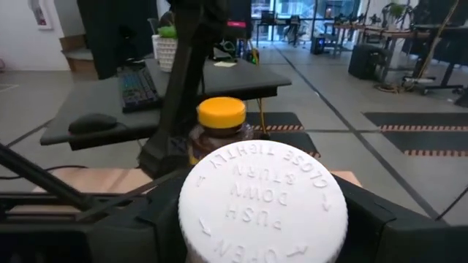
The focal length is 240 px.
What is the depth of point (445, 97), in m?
3.403
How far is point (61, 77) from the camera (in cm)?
457.4
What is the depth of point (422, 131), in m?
2.524
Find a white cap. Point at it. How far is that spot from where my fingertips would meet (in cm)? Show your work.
Where the fingertips would meet: pixel (255, 172), depth ~ 10.9 cm
White cap: pixel (264, 211), depth ~ 6.8 cm
Ahead = object depth - fingertip depth = 6.8 - 10.9 = -4.1 cm
Right of the fingertips ~ -0.1 cm
Down from the fingertips ~ 0.4 cm
Total distance = sqrt(ahead**2 + right**2 + down**2) = sqrt((-4.1)**2 + (-0.1)**2 + 0.4**2) = 4.1 cm
